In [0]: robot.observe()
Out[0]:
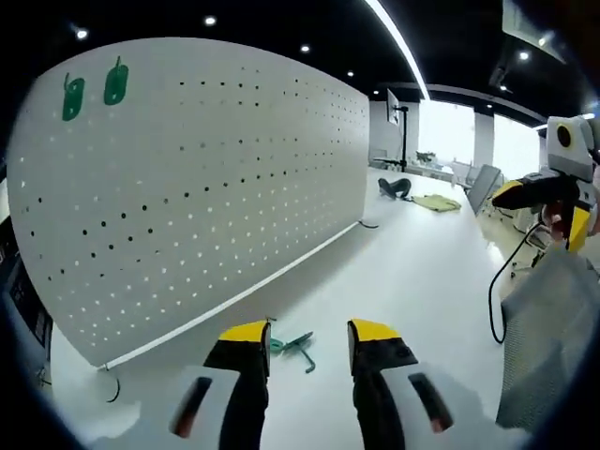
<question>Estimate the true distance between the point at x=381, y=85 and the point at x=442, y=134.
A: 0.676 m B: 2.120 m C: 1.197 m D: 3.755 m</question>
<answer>B</answer>
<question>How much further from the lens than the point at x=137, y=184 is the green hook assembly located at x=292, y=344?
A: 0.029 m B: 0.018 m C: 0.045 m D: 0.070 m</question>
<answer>D</answer>
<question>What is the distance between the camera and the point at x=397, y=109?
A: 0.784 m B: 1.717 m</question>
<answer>B</answer>
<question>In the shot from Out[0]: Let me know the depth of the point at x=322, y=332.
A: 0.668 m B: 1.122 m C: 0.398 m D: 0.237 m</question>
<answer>D</answer>
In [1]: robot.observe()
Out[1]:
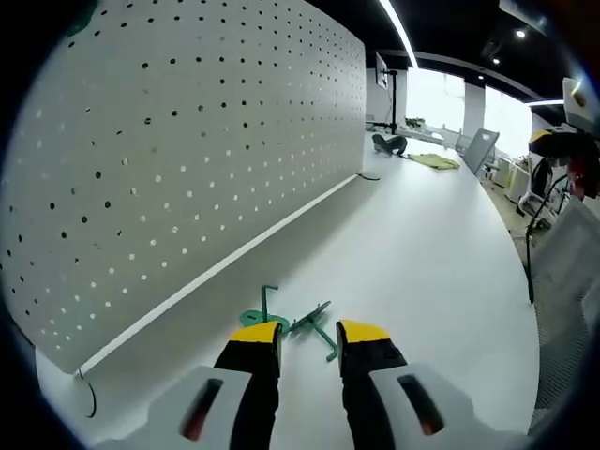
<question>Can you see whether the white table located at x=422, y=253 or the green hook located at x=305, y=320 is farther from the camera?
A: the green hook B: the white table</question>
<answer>B</answer>
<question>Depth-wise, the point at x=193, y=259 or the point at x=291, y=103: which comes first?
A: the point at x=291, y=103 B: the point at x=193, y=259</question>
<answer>B</answer>
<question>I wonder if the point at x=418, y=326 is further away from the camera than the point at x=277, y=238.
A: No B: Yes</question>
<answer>A</answer>
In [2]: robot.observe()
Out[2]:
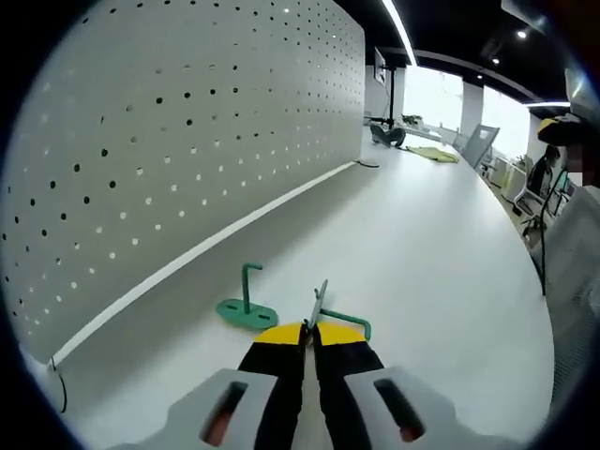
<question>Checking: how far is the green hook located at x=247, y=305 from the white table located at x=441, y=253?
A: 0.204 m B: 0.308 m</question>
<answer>A</answer>
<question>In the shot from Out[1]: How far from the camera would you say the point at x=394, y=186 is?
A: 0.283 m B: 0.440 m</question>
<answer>B</answer>
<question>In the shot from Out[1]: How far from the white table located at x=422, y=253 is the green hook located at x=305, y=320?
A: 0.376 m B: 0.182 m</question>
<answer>B</answer>
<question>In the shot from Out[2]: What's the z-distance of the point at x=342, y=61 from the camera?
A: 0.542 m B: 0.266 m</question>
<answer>B</answer>
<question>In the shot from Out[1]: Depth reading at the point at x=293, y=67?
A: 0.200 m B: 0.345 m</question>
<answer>A</answer>
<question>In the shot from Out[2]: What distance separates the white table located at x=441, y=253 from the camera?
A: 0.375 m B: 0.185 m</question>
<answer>B</answer>
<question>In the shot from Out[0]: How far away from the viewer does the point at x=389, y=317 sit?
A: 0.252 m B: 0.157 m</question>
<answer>A</answer>
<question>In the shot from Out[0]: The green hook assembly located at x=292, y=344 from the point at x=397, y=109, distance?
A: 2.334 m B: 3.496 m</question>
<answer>A</answer>
